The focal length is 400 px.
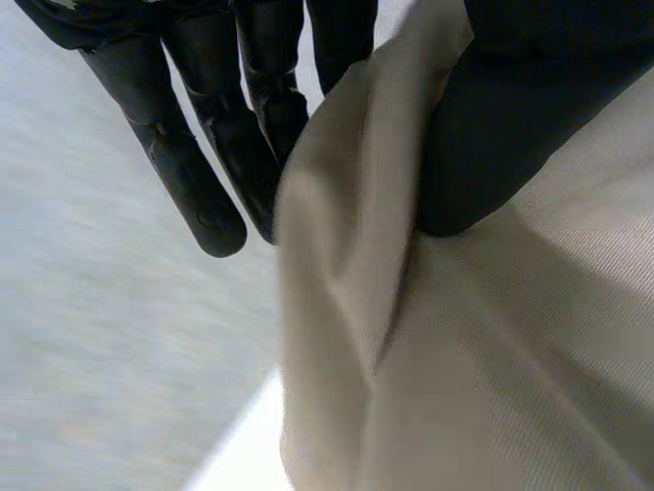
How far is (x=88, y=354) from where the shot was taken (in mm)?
470

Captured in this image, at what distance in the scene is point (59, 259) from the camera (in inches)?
17.99

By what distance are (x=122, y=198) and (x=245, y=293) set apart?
196 millimetres

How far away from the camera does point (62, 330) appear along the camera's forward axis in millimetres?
458

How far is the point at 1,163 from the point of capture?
43.1 centimetres

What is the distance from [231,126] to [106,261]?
1.403 ft

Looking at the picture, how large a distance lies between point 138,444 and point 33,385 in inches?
5.52

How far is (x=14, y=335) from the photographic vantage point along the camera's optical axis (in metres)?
0.438

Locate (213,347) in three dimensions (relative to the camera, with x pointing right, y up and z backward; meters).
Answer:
(-0.153, -0.131, -0.535)

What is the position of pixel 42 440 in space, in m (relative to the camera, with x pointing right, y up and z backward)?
(-0.323, -0.216, -0.449)

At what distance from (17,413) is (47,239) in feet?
0.637

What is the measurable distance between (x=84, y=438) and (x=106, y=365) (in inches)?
3.39

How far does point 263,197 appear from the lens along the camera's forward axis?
5.01 inches

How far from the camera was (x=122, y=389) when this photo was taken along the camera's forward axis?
0.486m

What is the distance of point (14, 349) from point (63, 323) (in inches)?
2.03

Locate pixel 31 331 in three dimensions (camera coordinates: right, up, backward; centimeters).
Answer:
(-33.2, -9.3, -44.5)

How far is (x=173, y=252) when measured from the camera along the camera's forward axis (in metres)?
0.513

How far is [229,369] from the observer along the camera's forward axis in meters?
0.545
